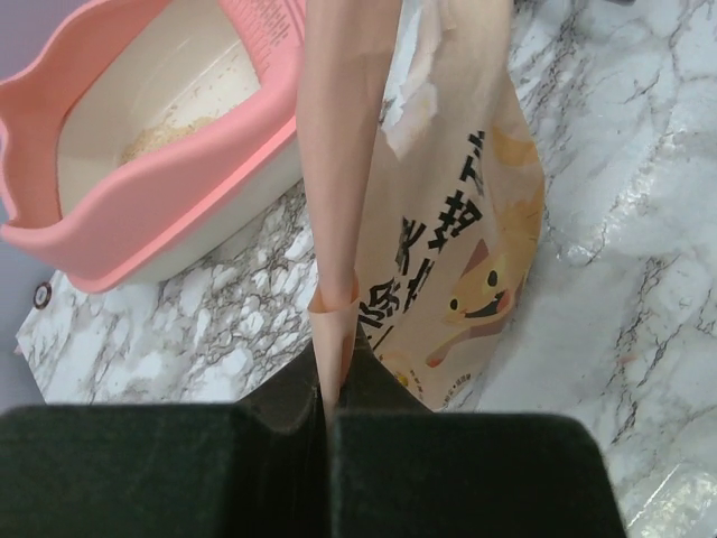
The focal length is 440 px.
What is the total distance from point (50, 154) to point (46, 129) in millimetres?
28

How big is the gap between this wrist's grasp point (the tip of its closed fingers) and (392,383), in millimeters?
60

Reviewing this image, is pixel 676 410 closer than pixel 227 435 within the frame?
No

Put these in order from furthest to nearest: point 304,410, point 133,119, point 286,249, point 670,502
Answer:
point 133,119 → point 286,249 → point 670,502 → point 304,410

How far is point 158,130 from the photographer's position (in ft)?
1.889

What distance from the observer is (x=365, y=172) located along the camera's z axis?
0.081 m

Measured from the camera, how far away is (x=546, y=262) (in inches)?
12.76

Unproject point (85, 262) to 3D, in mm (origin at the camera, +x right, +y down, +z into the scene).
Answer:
(-256, -11, 404)

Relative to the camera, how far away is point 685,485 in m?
0.263

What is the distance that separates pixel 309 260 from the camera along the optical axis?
1.391 feet

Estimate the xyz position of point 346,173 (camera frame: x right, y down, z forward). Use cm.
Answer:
(-0.3, -1.8, 7.9)

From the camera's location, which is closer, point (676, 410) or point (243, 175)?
point (676, 410)

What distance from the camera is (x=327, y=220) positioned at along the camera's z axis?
8.1 cm

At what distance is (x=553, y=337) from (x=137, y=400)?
0.444 meters

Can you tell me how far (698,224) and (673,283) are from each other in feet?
0.137

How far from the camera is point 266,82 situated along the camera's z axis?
36.9 centimetres

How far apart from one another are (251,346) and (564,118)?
0.344 m

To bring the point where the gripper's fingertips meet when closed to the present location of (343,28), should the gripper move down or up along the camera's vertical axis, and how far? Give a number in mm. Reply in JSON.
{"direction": "up", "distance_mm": 57}

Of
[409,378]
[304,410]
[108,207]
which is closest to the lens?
[304,410]

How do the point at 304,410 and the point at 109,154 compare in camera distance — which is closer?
the point at 304,410

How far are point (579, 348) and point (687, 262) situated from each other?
8.7 centimetres

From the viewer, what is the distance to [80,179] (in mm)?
538

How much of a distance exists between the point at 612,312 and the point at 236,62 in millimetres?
490

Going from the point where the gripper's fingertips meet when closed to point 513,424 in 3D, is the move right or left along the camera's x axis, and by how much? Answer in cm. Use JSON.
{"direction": "right", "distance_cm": 1.8}

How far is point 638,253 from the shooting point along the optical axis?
0.298 m

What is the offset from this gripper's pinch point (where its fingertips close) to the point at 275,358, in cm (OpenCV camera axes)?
(-7.6, 6.1, 27.0)

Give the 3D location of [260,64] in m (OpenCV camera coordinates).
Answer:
(-0.090, -0.187, 0.389)
